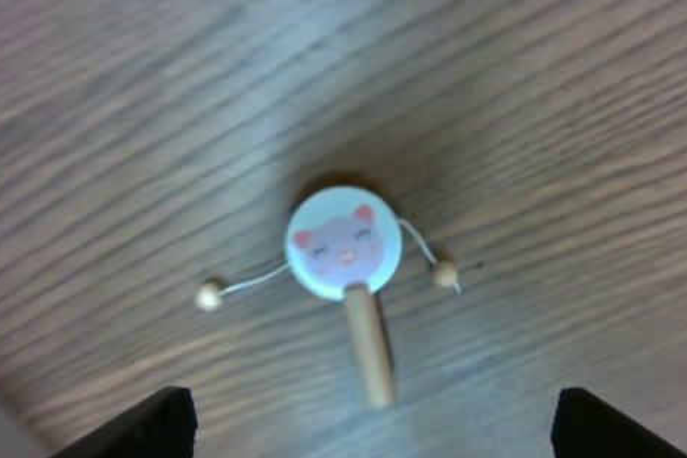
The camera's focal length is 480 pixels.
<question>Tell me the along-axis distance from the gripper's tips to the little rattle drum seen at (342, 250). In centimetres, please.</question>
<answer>11.6 cm</answer>
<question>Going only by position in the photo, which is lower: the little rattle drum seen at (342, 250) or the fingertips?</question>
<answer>the fingertips</answer>
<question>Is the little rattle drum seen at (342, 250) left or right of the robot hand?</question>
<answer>left</answer>
